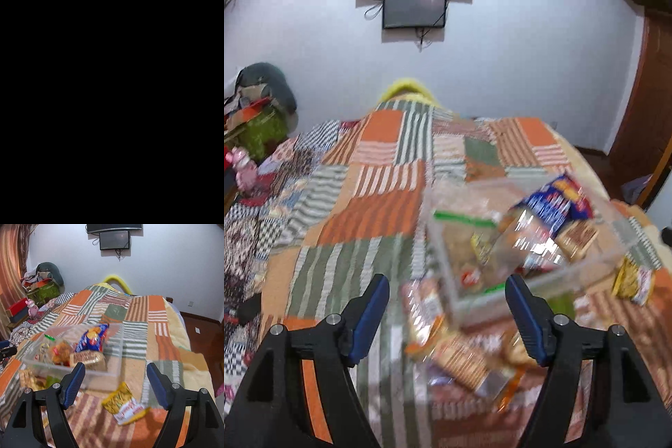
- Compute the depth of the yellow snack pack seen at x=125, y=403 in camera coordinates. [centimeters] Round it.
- About 16 centimetres.
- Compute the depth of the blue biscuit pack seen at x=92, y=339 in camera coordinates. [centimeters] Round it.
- About 23 centimetres.
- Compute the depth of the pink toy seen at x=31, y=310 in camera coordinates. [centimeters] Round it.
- About 88 centimetres.
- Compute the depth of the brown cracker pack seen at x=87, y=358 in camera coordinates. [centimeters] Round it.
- About 21 centimetres.
